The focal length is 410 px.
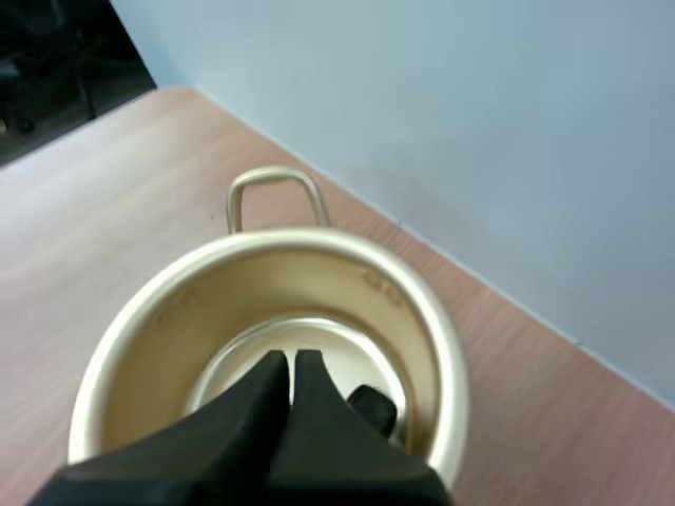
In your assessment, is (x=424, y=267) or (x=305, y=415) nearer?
(x=305, y=415)

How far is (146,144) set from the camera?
40.2cm

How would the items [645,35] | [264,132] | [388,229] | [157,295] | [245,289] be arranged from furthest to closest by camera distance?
[264,132]
[388,229]
[245,289]
[157,295]
[645,35]

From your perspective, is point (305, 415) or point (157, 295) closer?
point (305, 415)

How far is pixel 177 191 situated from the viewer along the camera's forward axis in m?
0.35

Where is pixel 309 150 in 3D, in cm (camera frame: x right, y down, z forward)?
(-2.5, -8.9, 34.1)

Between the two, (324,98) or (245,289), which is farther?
(324,98)

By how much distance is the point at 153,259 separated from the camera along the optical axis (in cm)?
31.0

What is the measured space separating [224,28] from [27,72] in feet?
5.91

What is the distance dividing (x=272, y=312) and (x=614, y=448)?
19.1cm

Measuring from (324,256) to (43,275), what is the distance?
24.8 centimetres

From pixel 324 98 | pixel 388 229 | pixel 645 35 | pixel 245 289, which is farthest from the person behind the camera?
pixel 388 229

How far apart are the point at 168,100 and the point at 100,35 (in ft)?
5.43

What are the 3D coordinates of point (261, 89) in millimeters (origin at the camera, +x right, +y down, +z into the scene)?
(-66, -140, 338)

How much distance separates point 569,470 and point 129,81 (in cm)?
200.9

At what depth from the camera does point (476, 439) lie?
0.21 metres

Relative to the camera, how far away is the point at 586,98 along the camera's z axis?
146mm

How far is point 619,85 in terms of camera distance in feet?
0.45

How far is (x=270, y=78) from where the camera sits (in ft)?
1.03

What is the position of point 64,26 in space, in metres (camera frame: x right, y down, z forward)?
(-1.077, -0.903, 1.585)

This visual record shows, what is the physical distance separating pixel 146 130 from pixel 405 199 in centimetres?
29.5

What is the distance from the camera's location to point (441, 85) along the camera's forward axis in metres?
0.19

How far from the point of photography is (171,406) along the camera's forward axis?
22.0 cm
